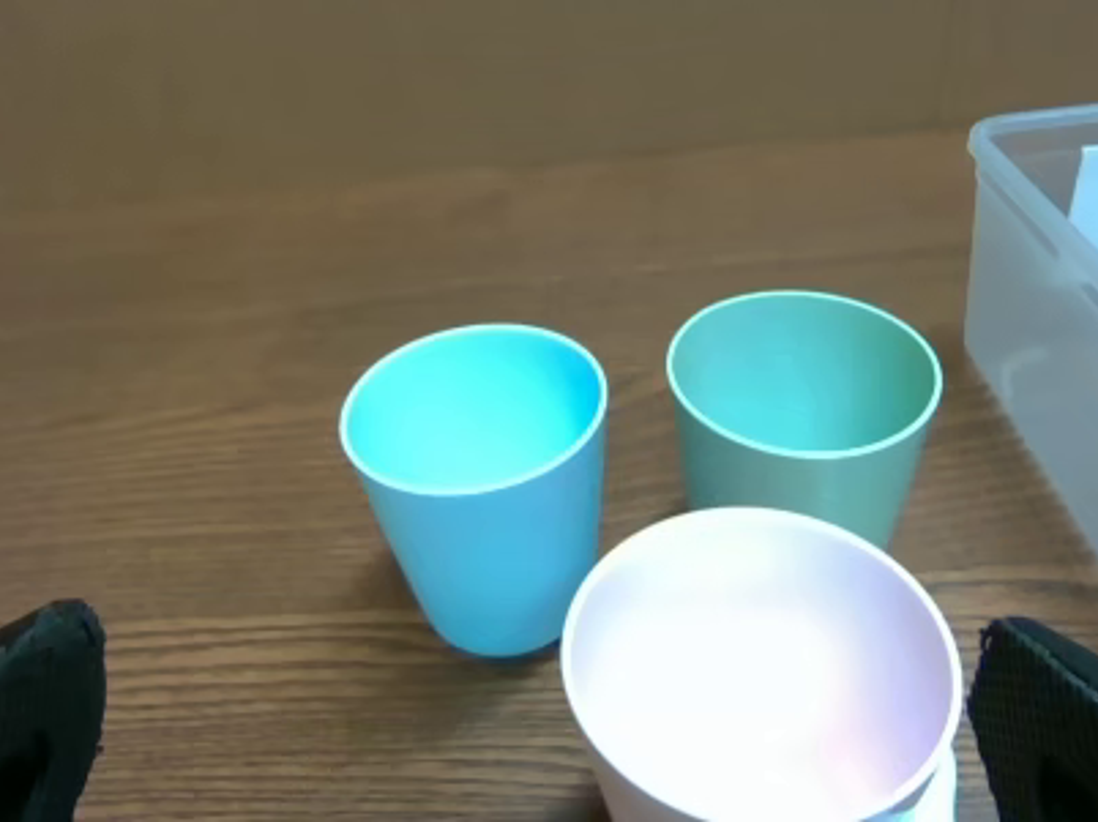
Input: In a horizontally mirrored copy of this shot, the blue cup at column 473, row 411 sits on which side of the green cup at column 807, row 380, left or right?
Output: right
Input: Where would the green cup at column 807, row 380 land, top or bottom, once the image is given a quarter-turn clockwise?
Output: bottom
